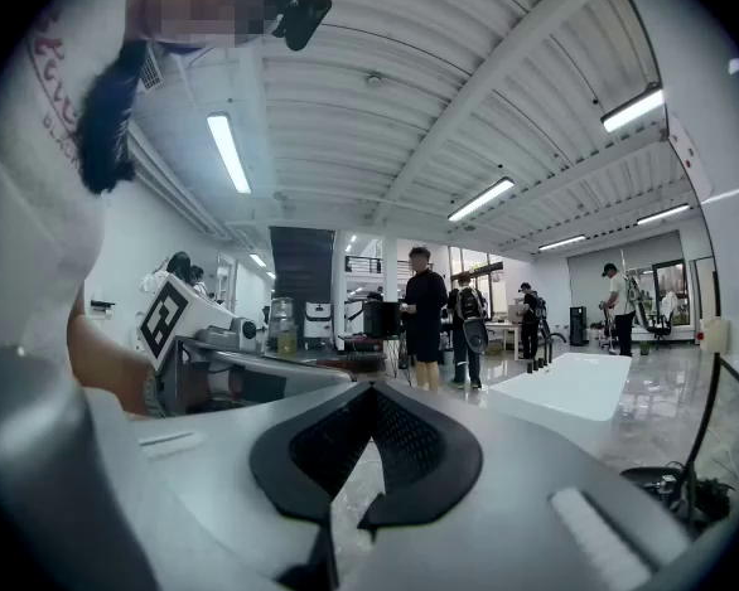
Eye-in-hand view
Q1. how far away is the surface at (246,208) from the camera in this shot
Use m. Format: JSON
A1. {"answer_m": 2.81}

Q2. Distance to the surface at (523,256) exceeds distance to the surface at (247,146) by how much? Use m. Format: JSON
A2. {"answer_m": 3.10}

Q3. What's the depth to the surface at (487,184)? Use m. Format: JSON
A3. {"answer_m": 2.25}

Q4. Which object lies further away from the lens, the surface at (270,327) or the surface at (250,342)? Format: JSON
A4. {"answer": "surface at (270,327)"}

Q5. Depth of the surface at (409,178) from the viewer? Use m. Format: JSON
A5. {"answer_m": 2.16}

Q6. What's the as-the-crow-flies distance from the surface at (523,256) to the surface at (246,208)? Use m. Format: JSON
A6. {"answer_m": 7.04}

